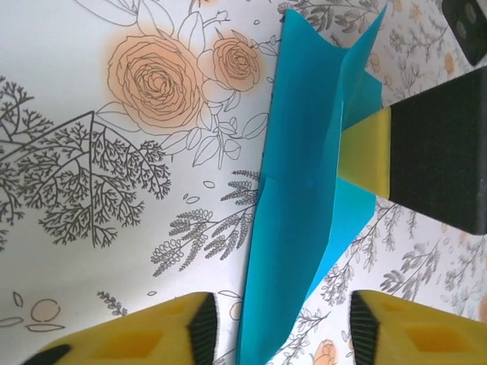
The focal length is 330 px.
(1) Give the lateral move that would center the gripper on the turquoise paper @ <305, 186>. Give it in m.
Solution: Right: 0.012 meters
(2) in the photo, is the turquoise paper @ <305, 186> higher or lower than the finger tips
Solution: Higher
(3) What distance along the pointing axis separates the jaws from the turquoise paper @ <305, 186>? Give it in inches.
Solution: 3.2 inches
